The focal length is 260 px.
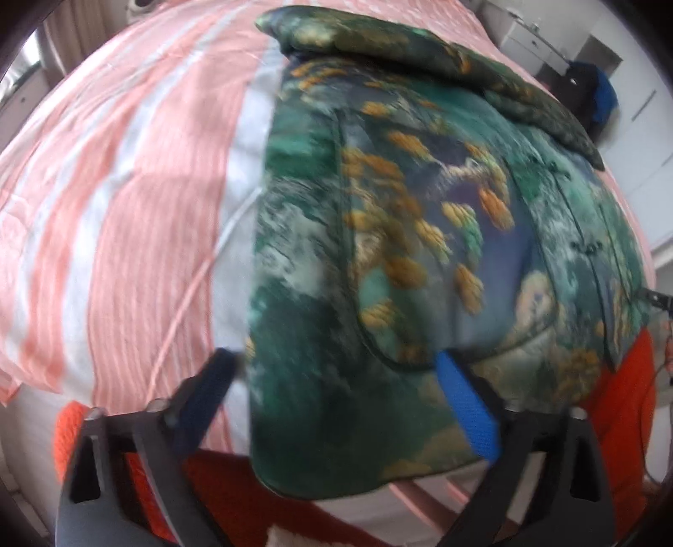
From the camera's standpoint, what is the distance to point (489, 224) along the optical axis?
13.1 cm

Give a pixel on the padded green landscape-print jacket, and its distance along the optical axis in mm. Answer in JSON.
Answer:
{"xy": [420, 236], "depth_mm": 118}

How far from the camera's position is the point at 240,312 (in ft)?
0.393

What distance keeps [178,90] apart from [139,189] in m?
0.132

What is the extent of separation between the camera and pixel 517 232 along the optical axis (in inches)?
5.25

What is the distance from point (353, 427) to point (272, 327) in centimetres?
5.0

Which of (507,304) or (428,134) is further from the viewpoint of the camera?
(428,134)

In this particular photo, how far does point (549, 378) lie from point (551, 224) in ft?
0.384

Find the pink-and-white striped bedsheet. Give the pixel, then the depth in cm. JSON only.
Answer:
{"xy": [126, 189], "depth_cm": 12.8}

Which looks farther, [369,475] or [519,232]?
[519,232]

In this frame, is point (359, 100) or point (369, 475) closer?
point (369, 475)

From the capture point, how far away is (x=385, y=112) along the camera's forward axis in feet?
0.464

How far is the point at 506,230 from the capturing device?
132 millimetres

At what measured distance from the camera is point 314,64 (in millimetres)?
161

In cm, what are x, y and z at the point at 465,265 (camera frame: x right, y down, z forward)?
(6.5, -0.7, 11.9)

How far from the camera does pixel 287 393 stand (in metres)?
0.084

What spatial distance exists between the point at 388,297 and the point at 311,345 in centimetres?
3.7

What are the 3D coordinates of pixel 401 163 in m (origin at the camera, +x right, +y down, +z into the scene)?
(0.037, -0.063, 0.129)

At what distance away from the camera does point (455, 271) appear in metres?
0.116
